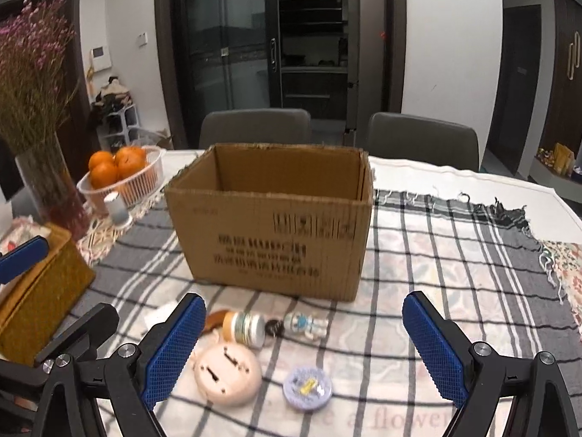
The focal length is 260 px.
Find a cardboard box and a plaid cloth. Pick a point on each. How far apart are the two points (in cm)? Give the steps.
Cardboard box: at (272, 218), depth: about 25.8 cm
Plaid cloth: at (474, 258), depth: about 37.3 cm
Gap in the image plane: about 32.8 cm
Depth gap = 37.3 - 25.8 = 11.5 cm
Straight-line distance = sqrt(gap in the image plane^2 + depth gap^2) = sqrt(32.8^2 + 11.5^2) = 34.8 cm
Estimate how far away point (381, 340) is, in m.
0.279
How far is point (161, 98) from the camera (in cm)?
151.6
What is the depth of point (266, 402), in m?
0.223
